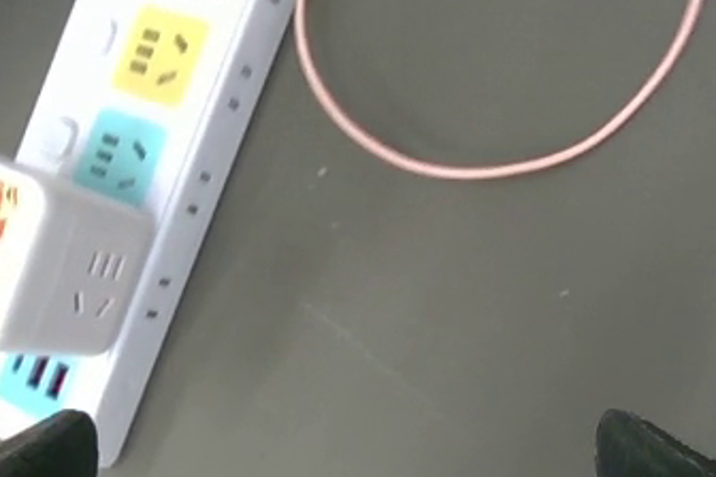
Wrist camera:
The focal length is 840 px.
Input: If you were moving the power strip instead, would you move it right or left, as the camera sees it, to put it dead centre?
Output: right
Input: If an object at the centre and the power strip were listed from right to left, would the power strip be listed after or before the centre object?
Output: after
